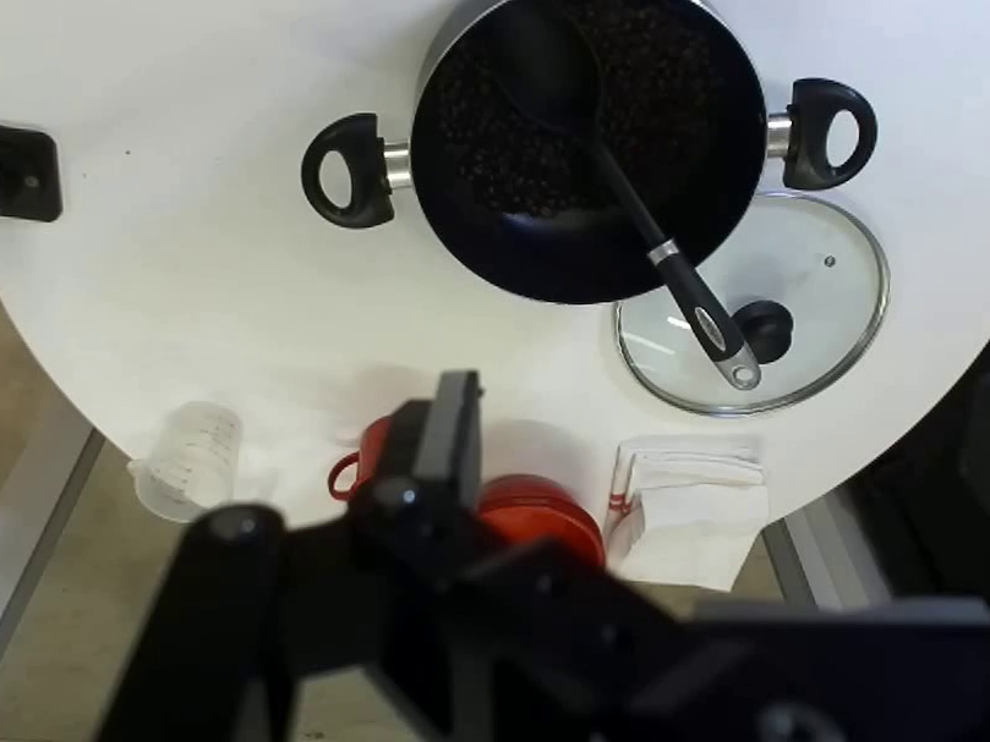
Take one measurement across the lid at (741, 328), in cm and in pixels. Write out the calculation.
Actual span ≈ 24.1 cm
Edge pixels: (657, 395), (867, 231)
Span in pixels = √((867 - 657)² + (395 - 231)²) = 266 px
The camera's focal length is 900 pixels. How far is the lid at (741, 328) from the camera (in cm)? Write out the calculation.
Depth = focal length · actual span / span in pixels = 900 · 24.1 / 266 = 81.5 cm
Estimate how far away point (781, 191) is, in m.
0.741
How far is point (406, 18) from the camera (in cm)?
64.6
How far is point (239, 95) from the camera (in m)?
0.671
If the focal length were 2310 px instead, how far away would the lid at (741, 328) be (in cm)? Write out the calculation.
Depth = focal length · actual span / span in pixels = 2310 · 24.1 / 266 = 209.3 cm
